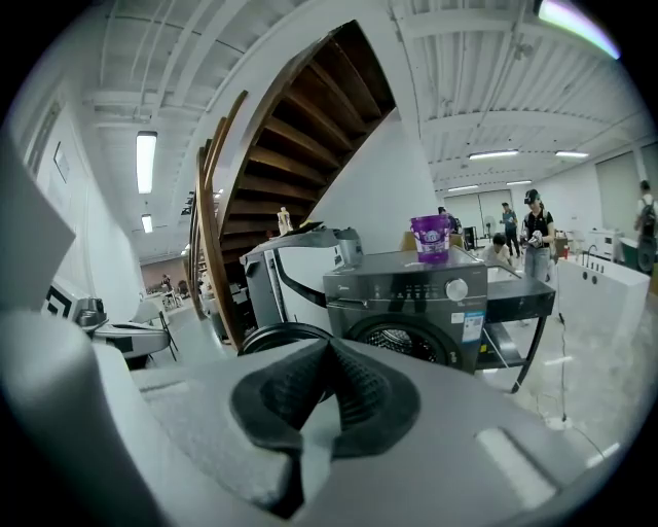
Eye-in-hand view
Input: From the camera, how far is the wooden staircase at pixel x=297, y=133? No need to be exact.
Output: 4 ft
Input: Let me know whether the spot at pixel x=191, y=270 is farther from the camera than 3.4 ft.
Output: yes
Input: Estimate how far the wooden staircase at pixel x=297, y=133 lies from the spot at pixel x=387, y=128 in the physical scene. No need to be exact.
Output: 4 ft
